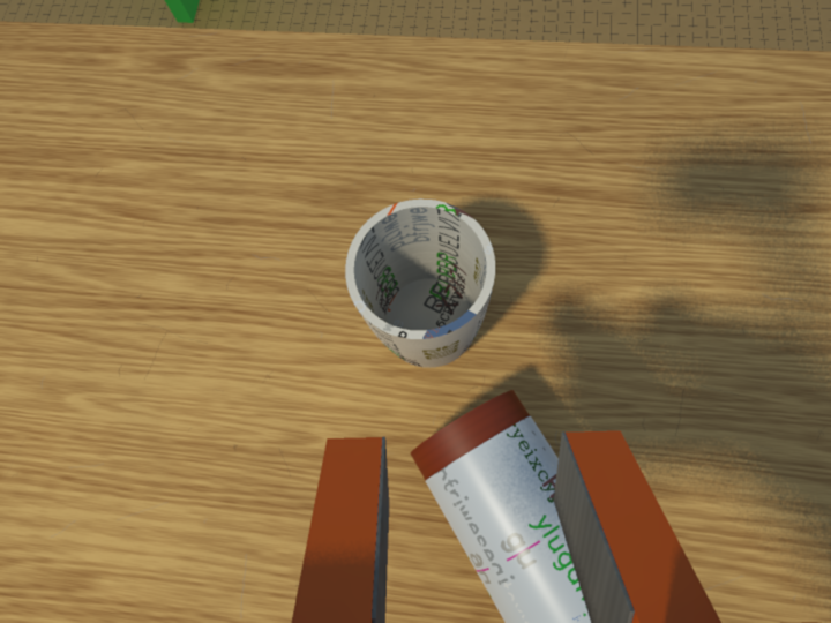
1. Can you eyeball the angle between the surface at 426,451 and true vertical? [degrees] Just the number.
41
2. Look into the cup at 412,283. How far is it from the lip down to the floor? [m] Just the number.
0.082
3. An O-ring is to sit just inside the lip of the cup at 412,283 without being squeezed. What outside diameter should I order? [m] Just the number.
0.058
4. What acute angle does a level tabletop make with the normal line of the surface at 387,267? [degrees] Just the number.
4
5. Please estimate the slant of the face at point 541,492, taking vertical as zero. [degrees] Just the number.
66
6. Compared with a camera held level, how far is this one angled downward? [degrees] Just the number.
73
